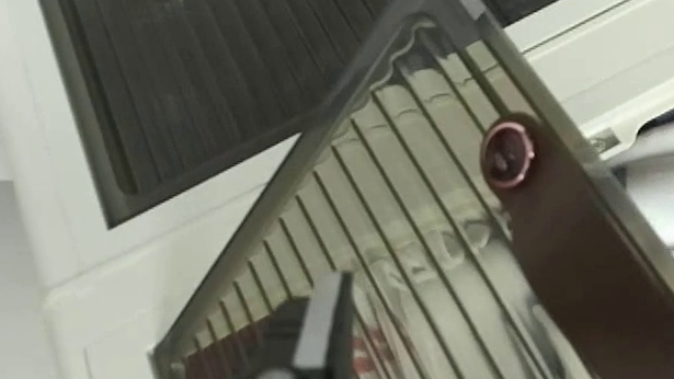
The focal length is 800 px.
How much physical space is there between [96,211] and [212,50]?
9.1cm

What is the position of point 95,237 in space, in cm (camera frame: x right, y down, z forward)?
(-10.0, 2.0, 34.9)

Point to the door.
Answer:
(420, 251)

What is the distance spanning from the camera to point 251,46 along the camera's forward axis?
38.1 centimetres

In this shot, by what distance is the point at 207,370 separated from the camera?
0.308 meters

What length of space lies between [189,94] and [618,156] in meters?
0.197

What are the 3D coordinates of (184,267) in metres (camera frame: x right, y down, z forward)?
(-0.061, 0.032, 0.333)

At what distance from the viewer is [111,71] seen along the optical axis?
0.395 metres

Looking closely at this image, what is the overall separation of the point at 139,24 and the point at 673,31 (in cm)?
24.9

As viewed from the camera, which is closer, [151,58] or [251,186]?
[251,186]

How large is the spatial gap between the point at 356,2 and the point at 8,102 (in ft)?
0.563

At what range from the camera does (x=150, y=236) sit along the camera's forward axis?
34.4 centimetres

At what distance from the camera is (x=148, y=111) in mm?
377

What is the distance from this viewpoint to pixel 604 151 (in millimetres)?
317

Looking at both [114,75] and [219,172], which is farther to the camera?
[114,75]

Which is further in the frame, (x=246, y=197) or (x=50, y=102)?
(x=50, y=102)

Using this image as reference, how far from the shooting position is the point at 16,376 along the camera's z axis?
672 millimetres

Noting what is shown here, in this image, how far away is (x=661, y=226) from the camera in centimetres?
31.4
